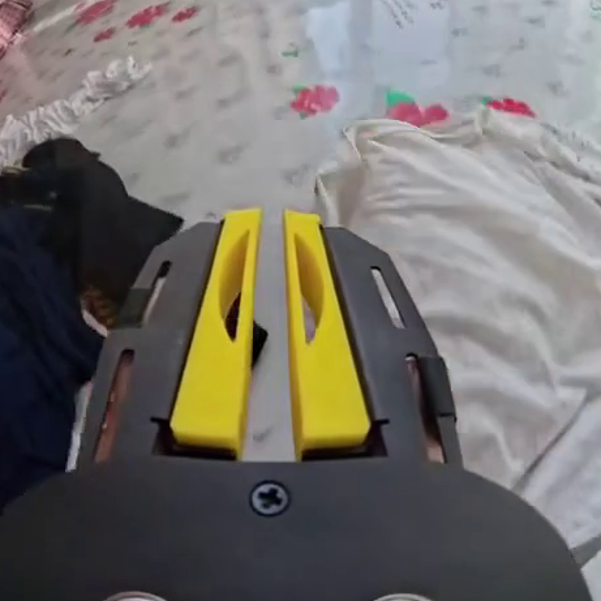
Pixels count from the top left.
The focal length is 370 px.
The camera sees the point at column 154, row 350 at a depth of 7.7 cm.
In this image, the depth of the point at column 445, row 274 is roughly 43.9 cm.
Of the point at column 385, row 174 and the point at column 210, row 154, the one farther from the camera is the point at column 210, row 154.
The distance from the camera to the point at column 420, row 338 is 8.5 cm.
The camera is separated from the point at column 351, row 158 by 52.5 cm.
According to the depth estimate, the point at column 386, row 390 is 7.5 cm from the camera.
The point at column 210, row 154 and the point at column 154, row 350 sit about 59.0 cm from each other.
